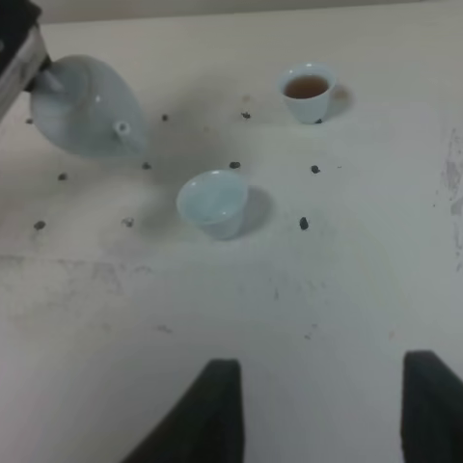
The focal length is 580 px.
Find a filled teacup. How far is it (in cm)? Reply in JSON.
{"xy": [308, 88], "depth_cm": 56.6}
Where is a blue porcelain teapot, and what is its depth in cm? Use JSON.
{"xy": [79, 111], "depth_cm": 41.2}
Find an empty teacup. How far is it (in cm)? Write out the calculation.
Pixel: (211, 200)
Edges: (198, 228), (234, 170)
Size in the image = √((234 - 198)² + (228 - 170)²) = 68 px
Real size ≈ 5.8 cm
Distance = focal length × real size / size in the image = 580 × 5.8 / 68 = 49.5 cm
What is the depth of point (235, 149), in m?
0.566
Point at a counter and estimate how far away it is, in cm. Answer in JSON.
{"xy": [393, 290], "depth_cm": 43.3}
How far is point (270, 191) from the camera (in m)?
0.521
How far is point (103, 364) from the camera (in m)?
0.429
